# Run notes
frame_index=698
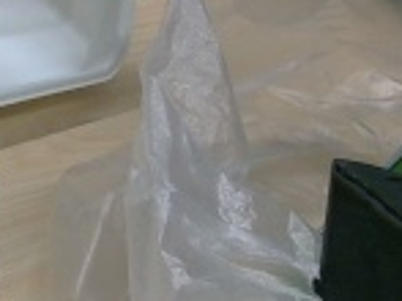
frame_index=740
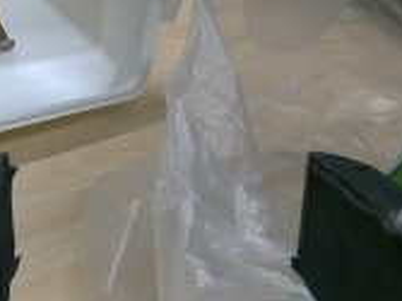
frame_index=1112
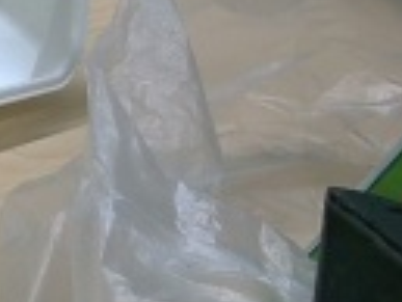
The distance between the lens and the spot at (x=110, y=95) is 0.153 meters.
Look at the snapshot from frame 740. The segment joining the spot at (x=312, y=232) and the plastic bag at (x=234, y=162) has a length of 0.079 meters.
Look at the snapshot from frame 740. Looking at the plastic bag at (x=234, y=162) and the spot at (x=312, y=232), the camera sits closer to the spot at (x=312, y=232).
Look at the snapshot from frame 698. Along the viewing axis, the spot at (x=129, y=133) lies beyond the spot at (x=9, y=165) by 0.050 meters.
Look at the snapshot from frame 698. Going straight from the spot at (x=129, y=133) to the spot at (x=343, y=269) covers 0.227 meters.
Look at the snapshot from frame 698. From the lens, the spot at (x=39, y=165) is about 0.273 meters away.
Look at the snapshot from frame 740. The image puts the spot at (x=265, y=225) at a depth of 0.167 meters.
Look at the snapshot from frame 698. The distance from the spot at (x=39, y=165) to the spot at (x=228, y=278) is 0.161 meters.
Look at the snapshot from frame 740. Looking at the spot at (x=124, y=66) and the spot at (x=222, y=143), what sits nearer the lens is the spot at (x=222, y=143).
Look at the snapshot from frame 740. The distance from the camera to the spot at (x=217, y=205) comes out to 0.159 meters.
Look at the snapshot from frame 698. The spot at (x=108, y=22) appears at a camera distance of 0.310 meters.
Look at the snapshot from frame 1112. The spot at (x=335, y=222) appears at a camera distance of 0.099 meters.
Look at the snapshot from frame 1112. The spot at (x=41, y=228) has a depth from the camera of 0.236 meters.
